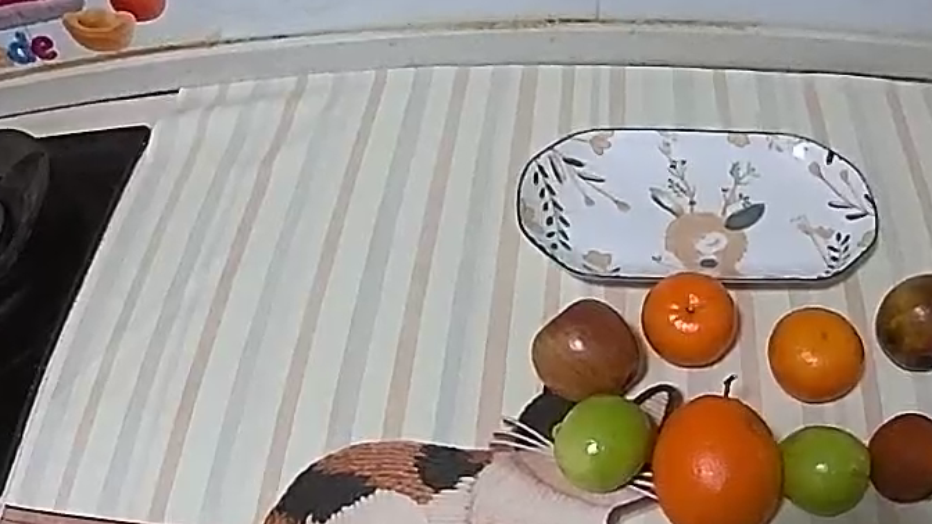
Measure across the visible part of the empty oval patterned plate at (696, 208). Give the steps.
Physical size: about 28.0 cm
Edge pixels: (516, 202), (879, 212)
Apparent size = sqrt((879 - 516)^2 + (212 - 202)^2) = 363 px
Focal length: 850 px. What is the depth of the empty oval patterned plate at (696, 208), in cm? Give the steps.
Depth = focal length * physical size / apparent size = 850 * 28.0 / 363 = 65.6 cm
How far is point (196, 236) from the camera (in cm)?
66.5
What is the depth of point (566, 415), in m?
0.56
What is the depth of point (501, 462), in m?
0.54
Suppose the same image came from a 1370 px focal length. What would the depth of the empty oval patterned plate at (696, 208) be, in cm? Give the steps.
Depth = focal length * physical size / apparent size = 1370 * 28.0 / 363 = 105.7 cm
